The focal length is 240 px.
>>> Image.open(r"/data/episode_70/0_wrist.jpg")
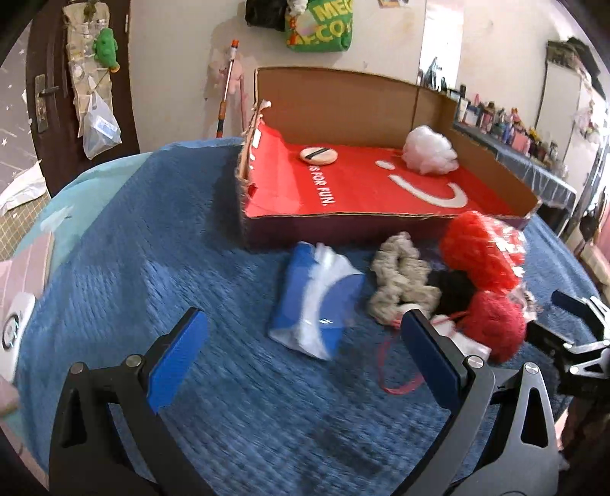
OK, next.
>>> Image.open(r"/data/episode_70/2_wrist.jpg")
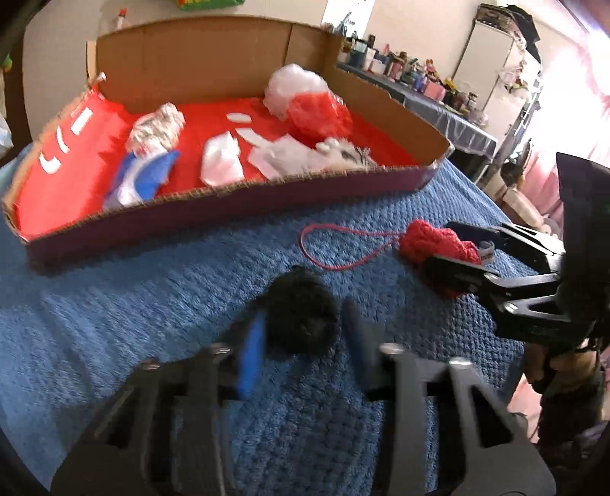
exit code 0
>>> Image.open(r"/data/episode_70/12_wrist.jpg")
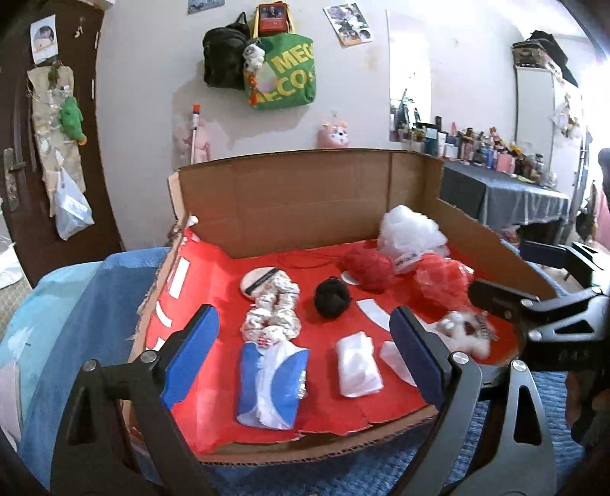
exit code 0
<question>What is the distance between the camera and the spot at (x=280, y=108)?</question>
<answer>1031 mm</answer>
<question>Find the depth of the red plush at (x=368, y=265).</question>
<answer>251 mm</answer>
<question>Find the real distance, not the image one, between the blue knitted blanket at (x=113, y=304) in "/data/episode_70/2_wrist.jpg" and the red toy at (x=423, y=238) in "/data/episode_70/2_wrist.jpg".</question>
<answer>201 mm</answer>
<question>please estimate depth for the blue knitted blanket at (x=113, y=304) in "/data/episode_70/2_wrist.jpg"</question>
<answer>94 mm</answer>
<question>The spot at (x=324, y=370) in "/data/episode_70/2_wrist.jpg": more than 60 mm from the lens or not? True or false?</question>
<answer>true</answer>
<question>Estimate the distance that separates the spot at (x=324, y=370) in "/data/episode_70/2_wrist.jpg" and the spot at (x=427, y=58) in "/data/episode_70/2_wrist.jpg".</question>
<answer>2012 mm</answer>
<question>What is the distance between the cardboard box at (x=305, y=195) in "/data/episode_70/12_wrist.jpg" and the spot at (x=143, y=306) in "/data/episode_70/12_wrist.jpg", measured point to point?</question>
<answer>223 mm</answer>
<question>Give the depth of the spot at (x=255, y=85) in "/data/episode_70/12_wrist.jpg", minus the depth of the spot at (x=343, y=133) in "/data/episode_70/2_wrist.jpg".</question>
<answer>616 mm</answer>
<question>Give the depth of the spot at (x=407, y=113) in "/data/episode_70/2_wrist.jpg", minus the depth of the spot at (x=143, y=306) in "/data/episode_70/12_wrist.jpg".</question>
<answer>75 mm</answer>
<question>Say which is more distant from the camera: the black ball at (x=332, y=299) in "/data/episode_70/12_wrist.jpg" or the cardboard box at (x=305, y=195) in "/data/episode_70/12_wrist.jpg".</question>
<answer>the cardboard box</answer>
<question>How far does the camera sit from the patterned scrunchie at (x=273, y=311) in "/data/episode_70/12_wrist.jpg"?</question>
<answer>206 mm</answer>
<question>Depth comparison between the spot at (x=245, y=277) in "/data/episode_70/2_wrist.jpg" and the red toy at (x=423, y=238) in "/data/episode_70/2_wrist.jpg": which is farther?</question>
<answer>the red toy at (x=423, y=238) in "/data/episode_70/2_wrist.jpg"</answer>
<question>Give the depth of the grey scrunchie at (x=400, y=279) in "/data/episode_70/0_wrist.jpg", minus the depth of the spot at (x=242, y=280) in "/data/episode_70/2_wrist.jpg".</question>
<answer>21 mm</answer>
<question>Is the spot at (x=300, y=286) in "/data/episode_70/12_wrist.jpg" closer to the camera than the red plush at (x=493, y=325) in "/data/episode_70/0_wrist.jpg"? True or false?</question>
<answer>false</answer>
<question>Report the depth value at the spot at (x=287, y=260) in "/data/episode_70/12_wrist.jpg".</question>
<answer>307 mm</answer>
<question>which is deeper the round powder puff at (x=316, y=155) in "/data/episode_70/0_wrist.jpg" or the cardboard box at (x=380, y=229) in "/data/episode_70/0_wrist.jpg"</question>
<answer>the round powder puff</answer>
